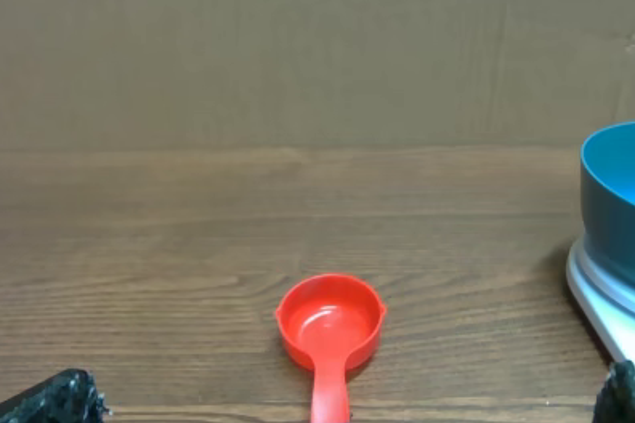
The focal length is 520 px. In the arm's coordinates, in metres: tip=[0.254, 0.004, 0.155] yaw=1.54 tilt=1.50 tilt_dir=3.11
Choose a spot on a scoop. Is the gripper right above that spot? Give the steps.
Scoop: at (329, 313)
Spot straight below the gripper: below the picture
Offset right in the picture ≈ -0.015 m
Offset up in the picture ≈ 0.197 m
Picture right, in the arm's axes = (cos(yaw), sin(yaw)) = (cos(1.54), sin(1.54)) = (0.031, 1.000)
Picture up, in the arm's axes = (-sin(yaw), cos(yaw)) = (-1.000, 0.031)
Move = offset right · picture right + offset up · picture up = -0.015 · (0.031, 1.000) + 0.197 · (-1.000, 0.031) = (-0.197, -0.009) m
Goal = tip + move = (0.254, 0.004) + (-0.197, -0.009) = (0.057, -0.005) m
Length of the move = √((-0.197)² + (-0.009)²) = 0.197 m
Lined up (within 0.02 m)? 0.197 ≥ 0.02, so no
